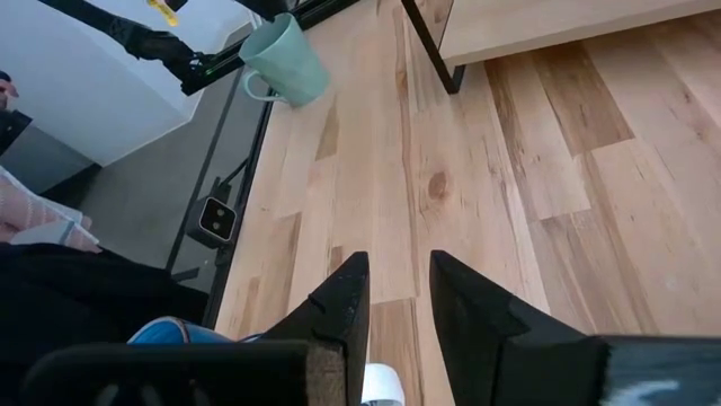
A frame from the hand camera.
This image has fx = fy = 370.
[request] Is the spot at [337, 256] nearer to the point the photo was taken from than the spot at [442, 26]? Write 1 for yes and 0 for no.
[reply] 1
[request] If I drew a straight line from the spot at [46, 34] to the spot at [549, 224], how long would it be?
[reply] Roughly 3407 millimetres in a straight line.
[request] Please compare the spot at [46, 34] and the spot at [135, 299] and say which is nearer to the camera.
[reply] Closer: the spot at [135, 299]
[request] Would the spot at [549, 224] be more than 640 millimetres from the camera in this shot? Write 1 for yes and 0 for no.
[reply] 0
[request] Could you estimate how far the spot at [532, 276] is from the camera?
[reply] I'd say 252 millimetres.
